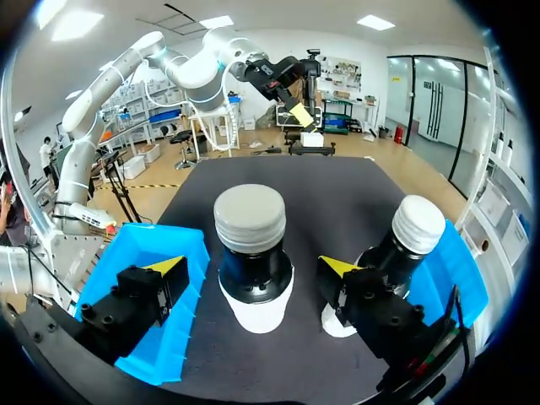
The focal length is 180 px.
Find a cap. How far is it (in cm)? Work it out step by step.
Position in the image: (248, 210)
Edge pixels: (215, 222), (284, 215)
Span in pixels = √((284 − 215)² + (222 − 215)²) = 69 px
Physical span ≈ 3.6 cm
Depth = focal length × physical span / span in pixels = 180 × 3.6 / 69 = 9.4 cm
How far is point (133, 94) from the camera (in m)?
3.018
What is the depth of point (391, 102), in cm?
317.3
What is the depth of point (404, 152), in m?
2.620
